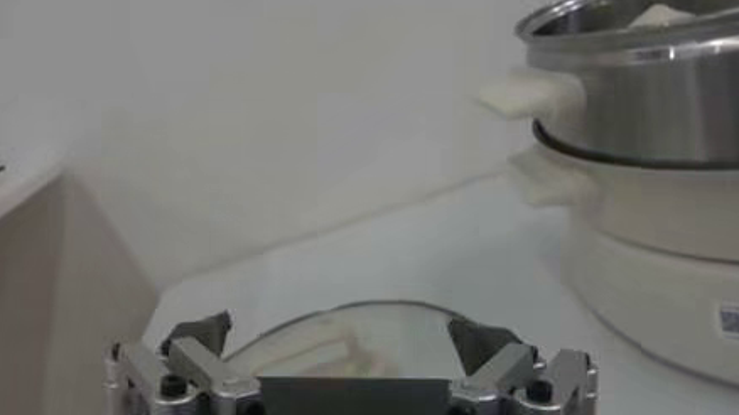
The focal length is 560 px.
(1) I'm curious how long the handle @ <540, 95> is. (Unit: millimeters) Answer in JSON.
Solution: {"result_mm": 64}
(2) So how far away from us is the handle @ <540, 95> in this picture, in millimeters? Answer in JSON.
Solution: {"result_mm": 318}
